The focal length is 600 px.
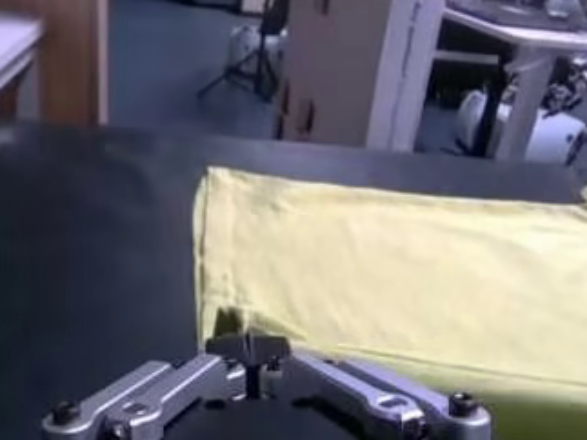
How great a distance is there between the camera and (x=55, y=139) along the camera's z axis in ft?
1.67

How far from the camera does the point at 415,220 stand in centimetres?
47.2

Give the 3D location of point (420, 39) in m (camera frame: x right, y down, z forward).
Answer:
(0.244, -0.352, 1.189)

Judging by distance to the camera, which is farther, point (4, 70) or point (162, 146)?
point (4, 70)

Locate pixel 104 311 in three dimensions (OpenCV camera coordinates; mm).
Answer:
(-104, 50, 319)

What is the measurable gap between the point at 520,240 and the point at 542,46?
1.05 m

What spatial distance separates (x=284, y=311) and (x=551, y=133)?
2784mm

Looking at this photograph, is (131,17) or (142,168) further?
(131,17)

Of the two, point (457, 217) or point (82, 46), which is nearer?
point (457, 217)

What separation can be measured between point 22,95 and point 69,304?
33.58 inches

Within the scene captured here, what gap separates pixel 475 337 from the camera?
1.158ft

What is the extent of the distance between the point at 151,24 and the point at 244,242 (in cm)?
483.0

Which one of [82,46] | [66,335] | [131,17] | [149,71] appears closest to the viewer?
[66,335]

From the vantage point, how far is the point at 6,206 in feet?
1.30

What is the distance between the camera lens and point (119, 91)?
10.603 feet

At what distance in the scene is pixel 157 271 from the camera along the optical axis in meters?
0.36

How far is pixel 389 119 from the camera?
125.3 centimetres

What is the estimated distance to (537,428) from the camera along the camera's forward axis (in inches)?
10.92

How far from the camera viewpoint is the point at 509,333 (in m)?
0.36

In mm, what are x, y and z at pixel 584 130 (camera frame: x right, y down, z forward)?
(1297, -408, 2843)

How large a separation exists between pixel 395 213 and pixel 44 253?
0.858ft

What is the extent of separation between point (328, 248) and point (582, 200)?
27.5 centimetres

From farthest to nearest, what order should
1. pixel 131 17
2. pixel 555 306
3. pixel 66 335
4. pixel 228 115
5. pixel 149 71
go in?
pixel 131 17, pixel 149 71, pixel 228 115, pixel 555 306, pixel 66 335
